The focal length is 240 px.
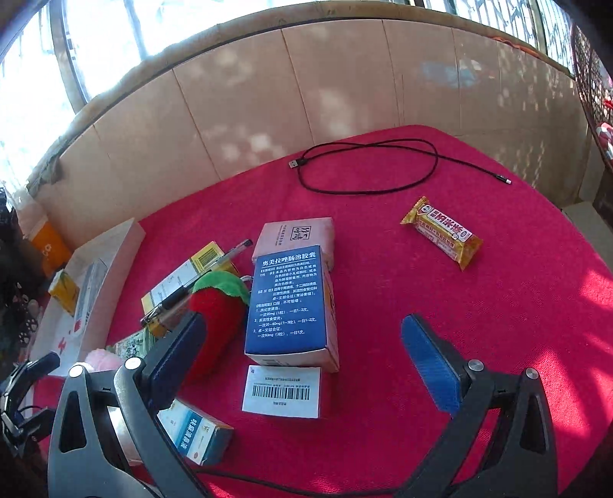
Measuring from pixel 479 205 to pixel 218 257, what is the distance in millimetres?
304

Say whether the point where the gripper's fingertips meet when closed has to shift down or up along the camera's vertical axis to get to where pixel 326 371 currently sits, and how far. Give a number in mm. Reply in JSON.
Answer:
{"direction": "down", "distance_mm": 42}

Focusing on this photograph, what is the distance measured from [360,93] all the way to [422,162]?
0.194 meters

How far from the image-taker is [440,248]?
0.198 m

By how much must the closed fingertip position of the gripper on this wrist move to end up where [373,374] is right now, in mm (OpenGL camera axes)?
(48, -49, -14)

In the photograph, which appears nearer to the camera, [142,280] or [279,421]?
[279,421]

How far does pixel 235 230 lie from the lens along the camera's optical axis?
0.302 m

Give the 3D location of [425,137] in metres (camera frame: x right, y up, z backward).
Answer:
(0.226, 0.210, -0.362)

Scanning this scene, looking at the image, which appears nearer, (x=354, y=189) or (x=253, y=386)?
(x=253, y=386)

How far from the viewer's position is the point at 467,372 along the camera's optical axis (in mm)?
59

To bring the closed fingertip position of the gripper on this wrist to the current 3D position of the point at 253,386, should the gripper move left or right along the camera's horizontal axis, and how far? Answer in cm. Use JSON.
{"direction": "left", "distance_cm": 3.2}

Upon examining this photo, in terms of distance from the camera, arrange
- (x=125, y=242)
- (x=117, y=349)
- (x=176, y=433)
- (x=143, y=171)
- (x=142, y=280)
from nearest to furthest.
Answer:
(x=176, y=433)
(x=117, y=349)
(x=142, y=280)
(x=125, y=242)
(x=143, y=171)

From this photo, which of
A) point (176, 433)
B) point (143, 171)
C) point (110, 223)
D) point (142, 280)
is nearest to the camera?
point (176, 433)

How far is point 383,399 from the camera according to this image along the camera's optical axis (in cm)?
12.9

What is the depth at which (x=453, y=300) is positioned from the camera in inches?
6.32

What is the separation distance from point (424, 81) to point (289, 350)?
0.552 meters

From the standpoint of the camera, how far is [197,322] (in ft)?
0.326

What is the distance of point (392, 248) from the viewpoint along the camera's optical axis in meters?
0.216

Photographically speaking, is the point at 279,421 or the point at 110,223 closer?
the point at 279,421

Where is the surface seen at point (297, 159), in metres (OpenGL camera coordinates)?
(-0.011, 0.153, -0.379)

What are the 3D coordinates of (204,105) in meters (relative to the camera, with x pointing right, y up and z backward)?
(-0.174, 0.255, -0.333)

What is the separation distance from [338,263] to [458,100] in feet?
1.762

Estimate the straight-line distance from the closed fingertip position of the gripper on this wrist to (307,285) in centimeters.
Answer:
2.4

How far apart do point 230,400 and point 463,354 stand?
17.8 centimetres

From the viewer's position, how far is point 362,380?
14.2 cm

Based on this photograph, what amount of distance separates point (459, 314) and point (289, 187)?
27.6cm

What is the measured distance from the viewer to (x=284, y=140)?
0.412 meters
